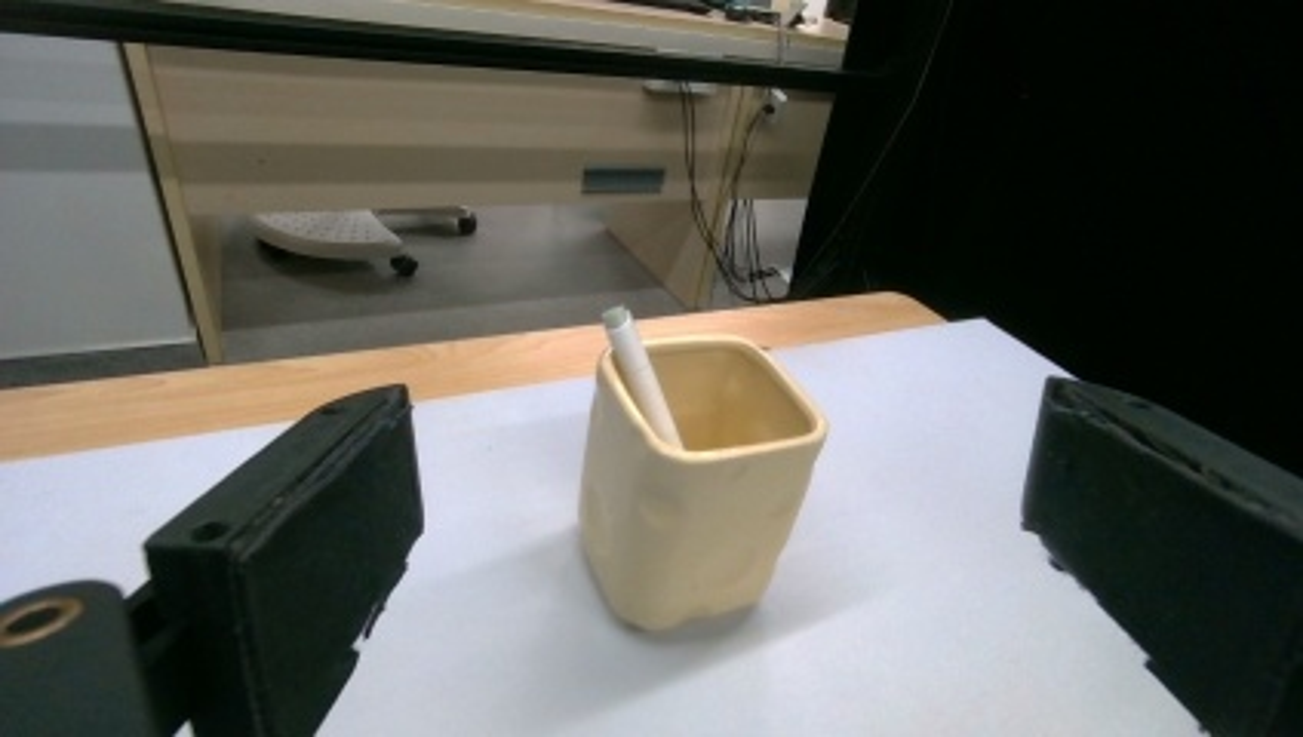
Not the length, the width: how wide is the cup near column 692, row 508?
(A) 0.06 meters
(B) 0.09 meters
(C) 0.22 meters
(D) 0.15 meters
B
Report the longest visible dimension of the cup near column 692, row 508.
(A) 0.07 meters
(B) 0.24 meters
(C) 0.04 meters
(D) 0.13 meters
D
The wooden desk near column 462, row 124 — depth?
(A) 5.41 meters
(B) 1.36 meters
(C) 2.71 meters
B
